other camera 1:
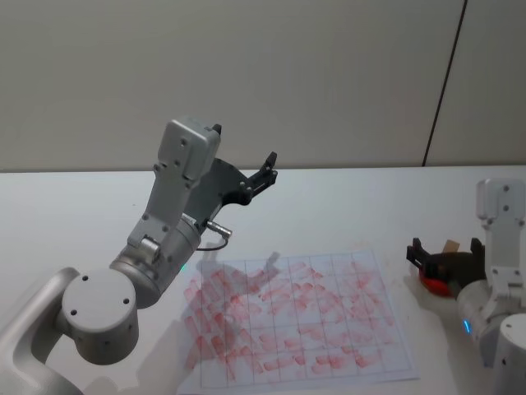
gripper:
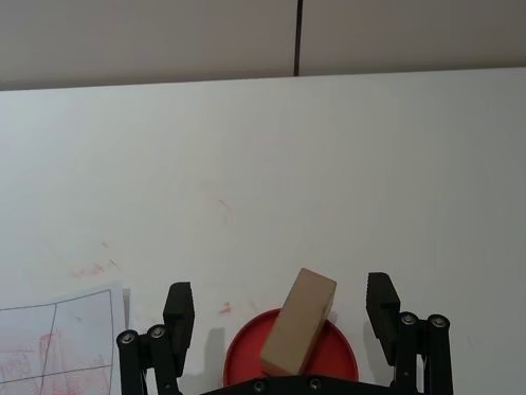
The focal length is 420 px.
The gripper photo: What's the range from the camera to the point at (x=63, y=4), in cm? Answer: 30.5 cm, roughly.
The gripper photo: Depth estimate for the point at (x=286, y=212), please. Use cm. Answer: Around 28.3 cm.
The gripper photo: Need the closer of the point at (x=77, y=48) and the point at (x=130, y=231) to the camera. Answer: The point at (x=130, y=231).
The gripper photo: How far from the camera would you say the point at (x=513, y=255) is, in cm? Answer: Depth: 26.7 cm.
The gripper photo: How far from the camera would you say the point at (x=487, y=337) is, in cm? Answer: I'd say 23.5 cm.
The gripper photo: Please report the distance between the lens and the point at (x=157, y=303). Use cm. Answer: The depth is 24.5 cm.
